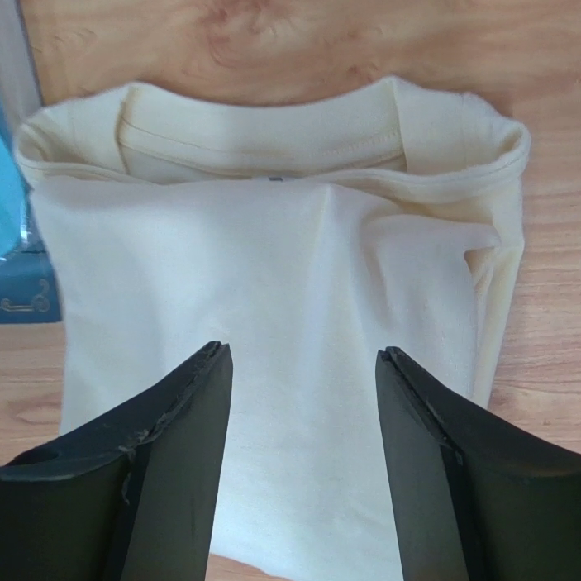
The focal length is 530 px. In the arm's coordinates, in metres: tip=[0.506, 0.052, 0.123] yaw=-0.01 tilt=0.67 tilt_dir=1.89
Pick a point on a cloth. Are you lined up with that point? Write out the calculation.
Cloth: pixel (326, 261)
Where the gripper would land, going straight down: (342, 299)
Gap right in the image ~ -0.007 m
Gap up in the image ~ 0.014 m
Image right, in the arm's axes = (cos(yaw), sin(yaw)) = (cos(-0.01), sin(-0.01)) = (1.000, -0.010)
Image up, in the arm's axes = (-sin(yaw), cos(yaw)) = (0.010, 1.000)
Move = gap right * image right + gap up * image up = -0.007 * (1.000, -0.010) + 0.014 * (0.010, 1.000) = (-0.007, 0.014) m
New position = tip + move = (0.506, 0.052) + (-0.007, 0.014) = (0.499, 0.066) m
Length of the move = sqrt((-0.007)**2 + 0.014**2) = 0.016 m
Lined up (within 0.02 m)? 0.016 < 0.02, so yes
